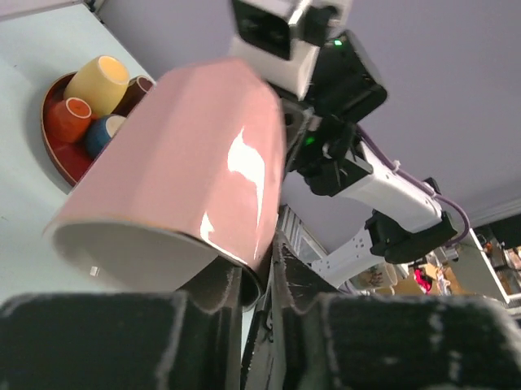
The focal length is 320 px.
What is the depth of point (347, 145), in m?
0.31
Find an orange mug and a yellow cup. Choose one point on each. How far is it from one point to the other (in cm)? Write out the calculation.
Orange mug: at (69, 118), depth ≈ 48.9 cm
Yellow cup: at (100, 83), depth ≈ 51.4 cm
Difference across the image ≈ 7.2 cm
Depth difference = 51.4 − 48.9 = 2.5 cm
Total distance = √(difference across the image² + depth difference²) = √(7.2² + 2.5²) = 7.6 cm
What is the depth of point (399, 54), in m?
0.67
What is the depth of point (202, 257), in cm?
14.7
